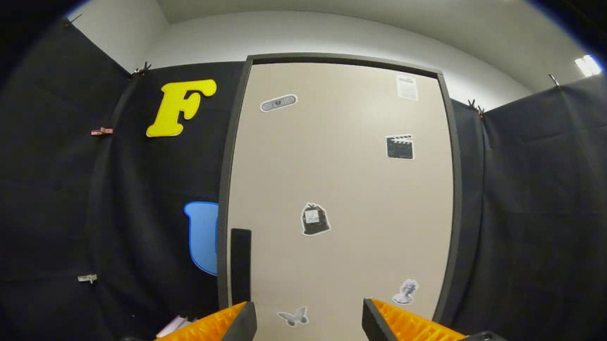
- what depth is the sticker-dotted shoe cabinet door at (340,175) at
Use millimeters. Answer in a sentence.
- In camera coordinates, the sticker-dotted shoe cabinet door at (340,175) has a depth of 325 mm.
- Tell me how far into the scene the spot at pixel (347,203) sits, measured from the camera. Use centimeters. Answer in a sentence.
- Relative to the camera, the spot at pixel (347,203) sits at a depth of 31.6 cm.
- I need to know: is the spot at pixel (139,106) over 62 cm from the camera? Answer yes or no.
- Yes.
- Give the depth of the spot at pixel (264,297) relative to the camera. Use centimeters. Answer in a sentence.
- Looking through the camera, the spot at pixel (264,297) is about 28.7 cm away.
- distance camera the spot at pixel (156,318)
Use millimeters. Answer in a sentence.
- The depth of the spot at pixel (156,318) is 583 mm.
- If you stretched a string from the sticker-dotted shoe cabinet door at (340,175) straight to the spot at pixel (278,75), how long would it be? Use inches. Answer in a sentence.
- The Euclidean distance from the sticker-dotted shoe cabinet door at (340,175) to the spot at pixel (278,75) measures 8.8 in.
